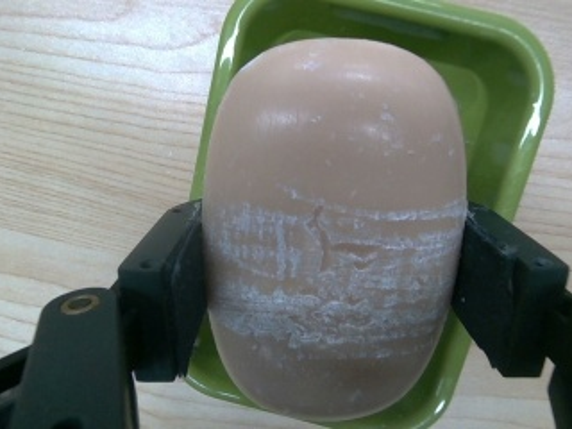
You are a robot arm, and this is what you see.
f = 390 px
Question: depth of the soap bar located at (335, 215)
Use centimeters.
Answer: about 7.0 centimeters

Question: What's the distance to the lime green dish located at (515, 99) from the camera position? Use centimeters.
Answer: about 10.7 centimeters

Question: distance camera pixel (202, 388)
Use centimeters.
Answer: about 12.2 centimeters

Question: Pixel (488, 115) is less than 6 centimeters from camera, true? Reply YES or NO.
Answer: NO

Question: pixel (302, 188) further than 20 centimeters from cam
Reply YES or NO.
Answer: NO

